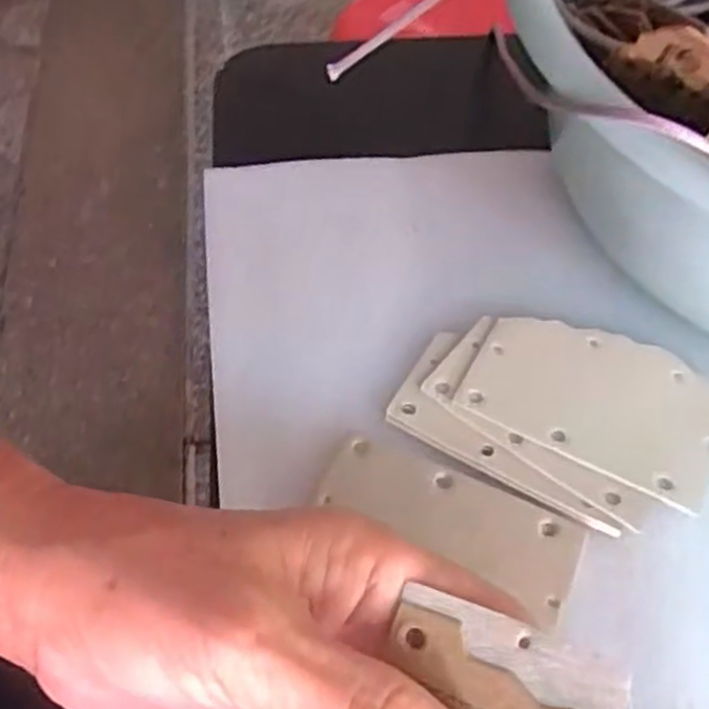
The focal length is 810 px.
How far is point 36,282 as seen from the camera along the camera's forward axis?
1.252m

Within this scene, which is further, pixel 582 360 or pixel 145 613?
pixel 582 360

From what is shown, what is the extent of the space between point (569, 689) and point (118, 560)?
103mm

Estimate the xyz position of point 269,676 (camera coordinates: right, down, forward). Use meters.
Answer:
(-0.018, 0.067, 0.164)

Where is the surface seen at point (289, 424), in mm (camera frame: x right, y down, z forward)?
(-24, 25, 289)

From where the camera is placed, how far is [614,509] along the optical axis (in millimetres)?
278

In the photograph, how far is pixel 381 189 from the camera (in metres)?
0.356

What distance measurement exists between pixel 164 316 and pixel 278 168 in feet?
3.051

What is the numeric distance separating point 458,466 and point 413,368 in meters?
0.040

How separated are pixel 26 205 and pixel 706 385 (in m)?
1.245

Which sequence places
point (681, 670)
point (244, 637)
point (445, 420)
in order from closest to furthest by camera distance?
point (244, 637), point (681, 670), point (445, 420)

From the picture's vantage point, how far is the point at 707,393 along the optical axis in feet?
0.987

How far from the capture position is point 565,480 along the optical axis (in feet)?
0.927

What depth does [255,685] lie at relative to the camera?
165 mm

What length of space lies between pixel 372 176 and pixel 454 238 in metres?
0.052

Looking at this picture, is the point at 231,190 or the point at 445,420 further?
the point at 231,190

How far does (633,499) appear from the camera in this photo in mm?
279

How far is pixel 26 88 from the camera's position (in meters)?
1.537

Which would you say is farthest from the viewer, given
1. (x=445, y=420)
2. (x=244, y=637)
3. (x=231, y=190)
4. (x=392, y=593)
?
(x=231, y=190)

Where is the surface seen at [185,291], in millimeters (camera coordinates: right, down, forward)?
(-270, -99, 1276)

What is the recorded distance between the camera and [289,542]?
0.622 feet

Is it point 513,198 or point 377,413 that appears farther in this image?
point 513,198

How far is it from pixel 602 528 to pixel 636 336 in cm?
7.8
